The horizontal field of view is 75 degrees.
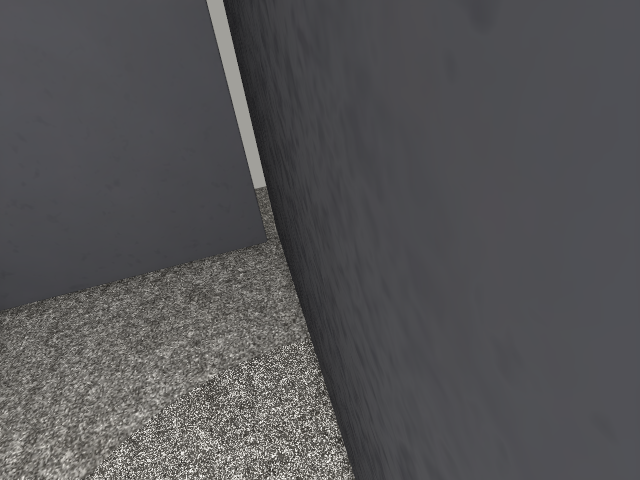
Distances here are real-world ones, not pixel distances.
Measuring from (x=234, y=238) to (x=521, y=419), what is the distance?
1.99m

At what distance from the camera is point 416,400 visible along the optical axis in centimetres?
31.1

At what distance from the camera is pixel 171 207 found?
6.243 ft

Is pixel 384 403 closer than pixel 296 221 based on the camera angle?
Yes

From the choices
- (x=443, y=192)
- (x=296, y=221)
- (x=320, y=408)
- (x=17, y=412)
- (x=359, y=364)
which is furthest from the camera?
(x=17, y=412)

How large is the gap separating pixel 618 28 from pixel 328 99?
27.0cm

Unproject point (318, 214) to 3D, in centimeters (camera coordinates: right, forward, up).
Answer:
(-0.2, 56.1, 3.4)

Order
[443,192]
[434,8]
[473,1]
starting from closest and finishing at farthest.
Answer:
[473,1], [434,8], [443,192]

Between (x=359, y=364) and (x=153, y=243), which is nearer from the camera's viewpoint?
(x=359, y=364)

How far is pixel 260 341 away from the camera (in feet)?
5.41

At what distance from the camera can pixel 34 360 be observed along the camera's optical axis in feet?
5.63

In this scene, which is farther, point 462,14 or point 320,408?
point 320,408

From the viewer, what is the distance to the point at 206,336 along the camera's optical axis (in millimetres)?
1704

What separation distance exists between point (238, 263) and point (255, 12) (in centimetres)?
149.0

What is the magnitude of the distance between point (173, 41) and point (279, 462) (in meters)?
1.49

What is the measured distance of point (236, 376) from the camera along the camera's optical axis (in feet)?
5.04

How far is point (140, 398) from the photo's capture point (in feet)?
4.96

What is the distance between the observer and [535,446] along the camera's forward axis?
158mm

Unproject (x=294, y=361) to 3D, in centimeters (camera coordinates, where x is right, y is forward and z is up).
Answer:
(-9.5, 155.5, -45.2)

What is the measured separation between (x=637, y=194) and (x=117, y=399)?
174.5cm

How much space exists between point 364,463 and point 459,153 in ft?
2.66

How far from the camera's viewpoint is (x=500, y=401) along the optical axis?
177 mm

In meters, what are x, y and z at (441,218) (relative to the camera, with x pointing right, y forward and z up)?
(0.055, 0.188, 0.010)
